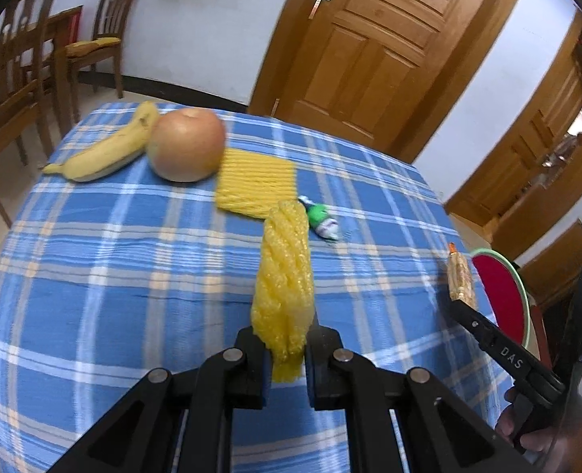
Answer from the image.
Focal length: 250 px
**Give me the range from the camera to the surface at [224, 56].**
106.8 centimeters

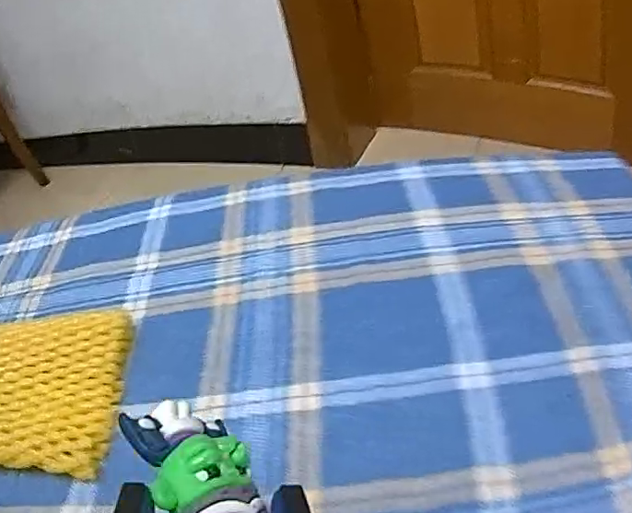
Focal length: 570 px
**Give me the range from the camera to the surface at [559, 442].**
18.0 centimeters

